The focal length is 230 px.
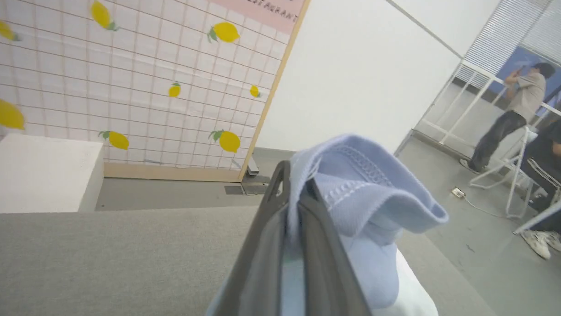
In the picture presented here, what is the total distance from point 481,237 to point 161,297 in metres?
1.877

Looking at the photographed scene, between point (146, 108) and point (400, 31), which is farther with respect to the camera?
point (400, 31)

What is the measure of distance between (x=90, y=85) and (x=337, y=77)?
88.7 centimetres

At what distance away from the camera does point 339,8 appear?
0.818 metres

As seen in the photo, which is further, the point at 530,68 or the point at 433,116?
the point at 433,116

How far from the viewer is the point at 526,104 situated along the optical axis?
1.970 metres

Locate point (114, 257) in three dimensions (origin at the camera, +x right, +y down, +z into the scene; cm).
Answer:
(-17.7, 10.7, 23.8)

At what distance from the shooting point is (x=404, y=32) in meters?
0.989

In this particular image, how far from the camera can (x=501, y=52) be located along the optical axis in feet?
6.608

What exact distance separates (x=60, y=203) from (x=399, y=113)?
1510 millimetres

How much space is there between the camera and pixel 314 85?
0.991 m

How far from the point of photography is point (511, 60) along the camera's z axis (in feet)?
6.600

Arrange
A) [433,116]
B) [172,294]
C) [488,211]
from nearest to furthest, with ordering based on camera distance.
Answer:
[172,294]
[488,211]
[433,116]

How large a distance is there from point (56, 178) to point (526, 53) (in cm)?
333.9

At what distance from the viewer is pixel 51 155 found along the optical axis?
1.803 feet

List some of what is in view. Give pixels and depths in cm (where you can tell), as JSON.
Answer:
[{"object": "garment", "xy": [358, 178]}, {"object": "white box", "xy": [36, 174], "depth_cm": 49.4}, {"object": "lemon-patterned tiled panel", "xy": [129, 87], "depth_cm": 58.1}]

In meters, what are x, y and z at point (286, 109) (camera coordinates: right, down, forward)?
(0.026, -0.224, 1.016)

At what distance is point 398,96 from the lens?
123.2 centimetres
